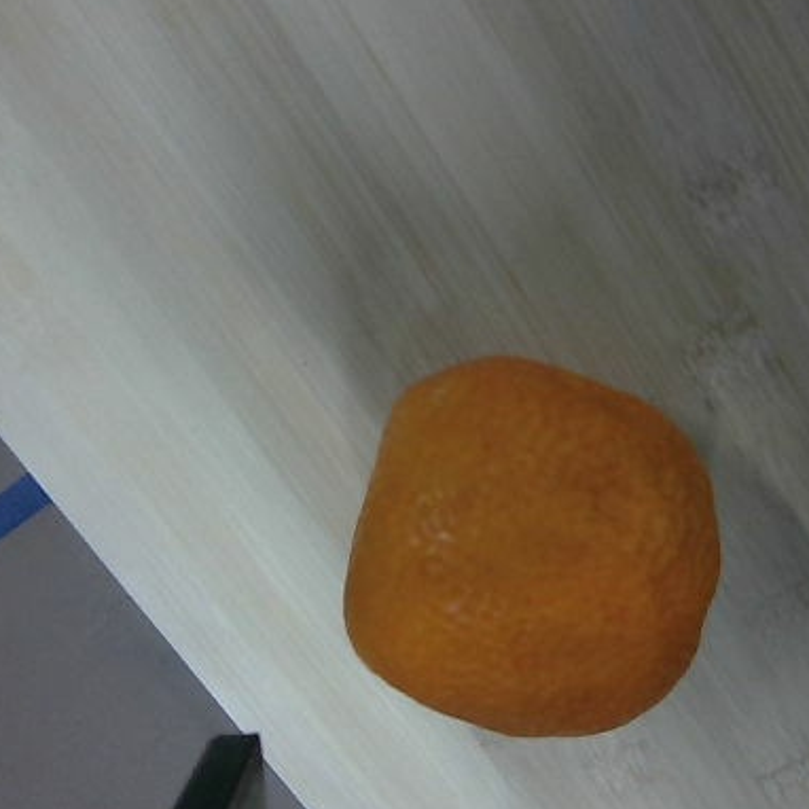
Query: aim check on the orange located at (532, 574), tolerance 10 mm
(Y/N)
Result: N
Query: With 30 mm more along my pointing direction, would I still be short of the orange located at (532, 574)? (Y/N)
Result: N
